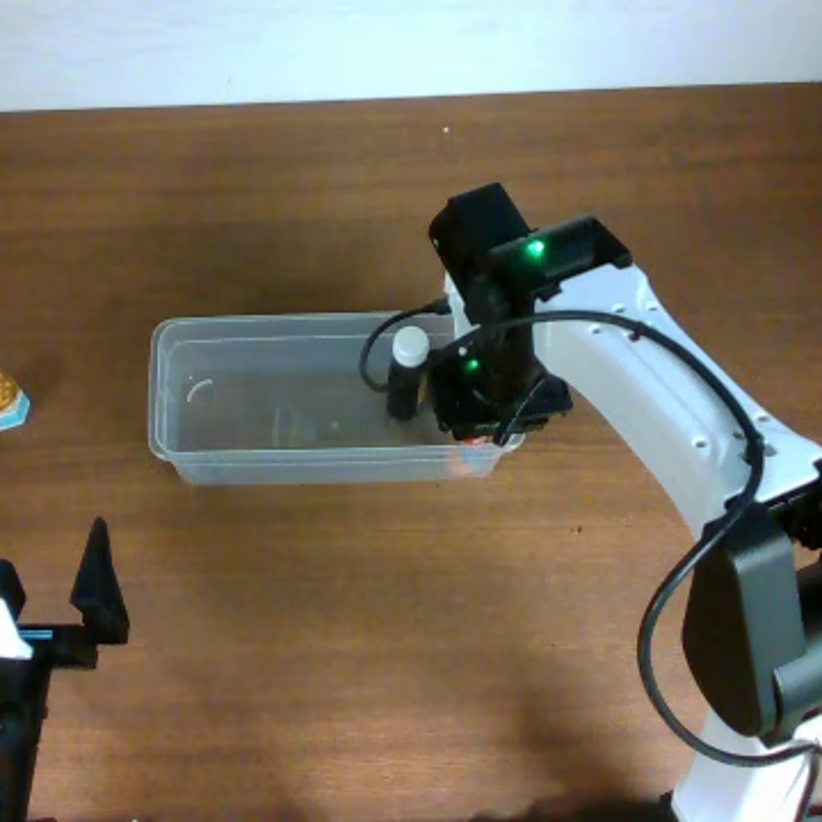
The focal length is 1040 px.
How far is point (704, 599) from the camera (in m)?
0.498
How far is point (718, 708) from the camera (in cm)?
53.0
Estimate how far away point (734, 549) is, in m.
0.459
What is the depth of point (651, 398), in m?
0.533
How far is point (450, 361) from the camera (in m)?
0.788
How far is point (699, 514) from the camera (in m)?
0.507
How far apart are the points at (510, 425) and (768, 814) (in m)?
0.307
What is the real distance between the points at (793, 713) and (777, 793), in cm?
12.7
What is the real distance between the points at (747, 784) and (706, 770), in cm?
4.9
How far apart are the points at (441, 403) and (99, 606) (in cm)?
28.5
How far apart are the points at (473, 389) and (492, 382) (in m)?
0.030
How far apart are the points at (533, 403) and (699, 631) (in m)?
0.290
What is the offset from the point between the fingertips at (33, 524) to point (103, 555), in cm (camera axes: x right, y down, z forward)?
5.5, 2.1, -1.4
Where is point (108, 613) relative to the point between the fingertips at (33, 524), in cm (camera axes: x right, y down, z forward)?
6.7, 5.5, -5.4
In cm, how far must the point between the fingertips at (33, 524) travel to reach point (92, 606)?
10.2
